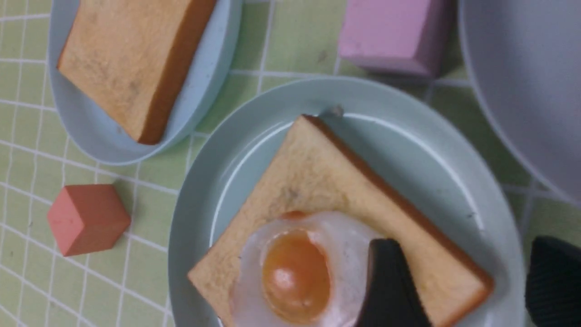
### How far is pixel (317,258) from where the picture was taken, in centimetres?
about 17.4 centimetres

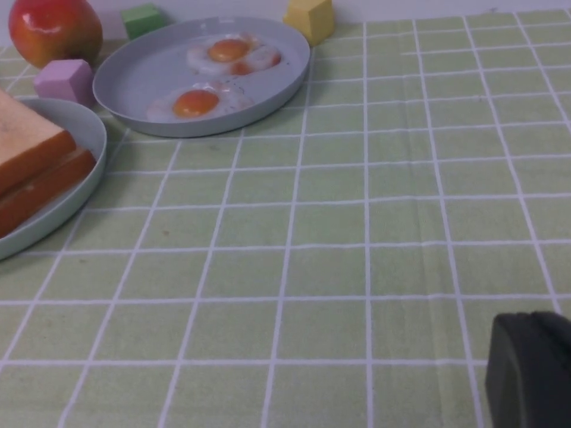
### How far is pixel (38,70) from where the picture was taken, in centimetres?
about 55.4 centimetres

